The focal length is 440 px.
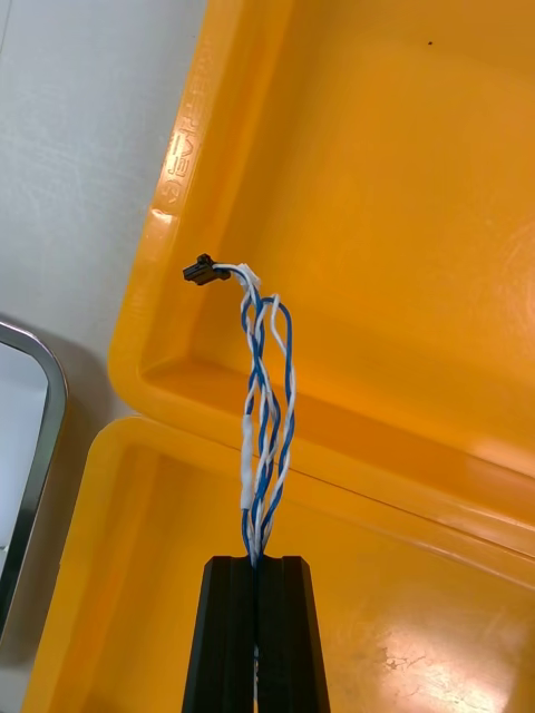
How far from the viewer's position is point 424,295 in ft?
0.807

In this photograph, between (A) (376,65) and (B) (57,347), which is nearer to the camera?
(A) (376,65)

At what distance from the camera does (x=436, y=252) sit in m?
0.242

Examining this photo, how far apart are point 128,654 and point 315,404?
22.6 centimetres

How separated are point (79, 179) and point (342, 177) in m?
0.157

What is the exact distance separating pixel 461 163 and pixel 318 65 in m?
0.094

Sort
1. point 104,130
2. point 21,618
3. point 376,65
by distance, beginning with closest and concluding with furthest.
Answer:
1. point 376,65
2. point 104,130
3. point 21,618

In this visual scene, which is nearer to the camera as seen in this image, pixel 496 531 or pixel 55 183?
pixel 496 531

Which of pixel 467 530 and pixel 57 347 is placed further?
pixel 57 347

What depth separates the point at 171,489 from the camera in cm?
28.4

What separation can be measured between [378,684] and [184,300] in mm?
276

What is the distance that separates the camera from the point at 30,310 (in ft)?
0.926

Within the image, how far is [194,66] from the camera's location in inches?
7.18

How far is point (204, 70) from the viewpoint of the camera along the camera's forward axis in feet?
0.598

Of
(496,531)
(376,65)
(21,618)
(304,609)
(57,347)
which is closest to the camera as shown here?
(304,609)

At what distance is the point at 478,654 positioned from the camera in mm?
272

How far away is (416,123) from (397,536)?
0.694 ft

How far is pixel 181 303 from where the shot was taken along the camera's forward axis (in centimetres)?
23.4

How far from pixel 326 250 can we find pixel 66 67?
7.37 inches

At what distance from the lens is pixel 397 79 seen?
0.232 metres

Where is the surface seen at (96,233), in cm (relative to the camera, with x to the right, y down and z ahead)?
(-9.9, -7.5, 26.9)

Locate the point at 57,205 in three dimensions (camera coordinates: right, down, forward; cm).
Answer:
(-12.4, -9.3, 26.9)

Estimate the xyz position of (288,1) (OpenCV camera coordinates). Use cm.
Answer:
(1.6, -18.8, 23.0)
